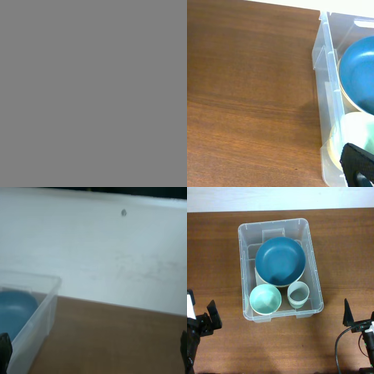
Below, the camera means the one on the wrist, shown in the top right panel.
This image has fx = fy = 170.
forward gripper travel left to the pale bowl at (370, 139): 7.4 inches
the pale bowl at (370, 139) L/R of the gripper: right
